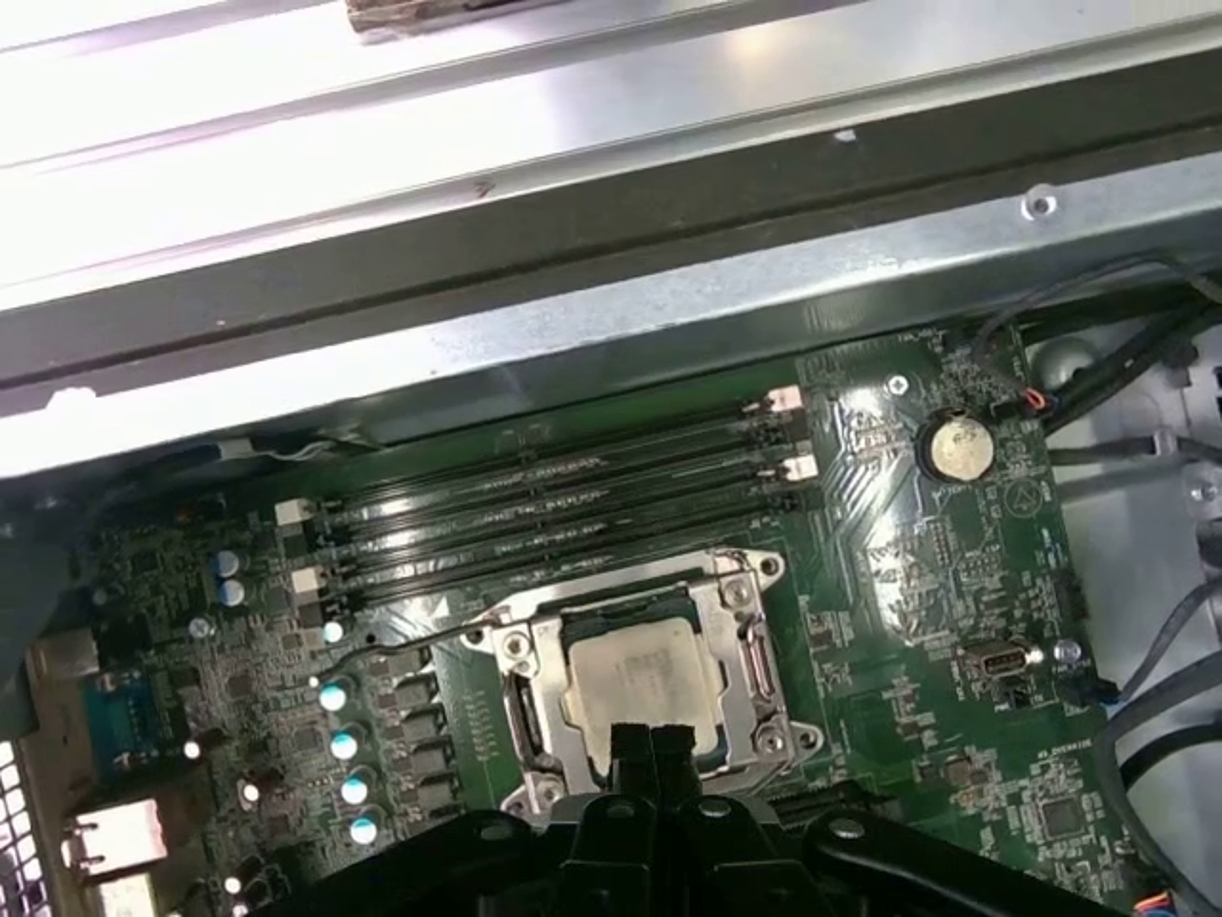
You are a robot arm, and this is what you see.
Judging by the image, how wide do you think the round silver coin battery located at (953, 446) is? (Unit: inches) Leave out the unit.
0.9
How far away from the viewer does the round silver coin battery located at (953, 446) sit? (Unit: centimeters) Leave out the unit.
23.3
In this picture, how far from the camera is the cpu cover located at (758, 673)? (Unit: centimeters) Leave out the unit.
23.1
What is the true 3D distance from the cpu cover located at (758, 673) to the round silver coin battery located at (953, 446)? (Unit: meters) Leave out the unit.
0.092
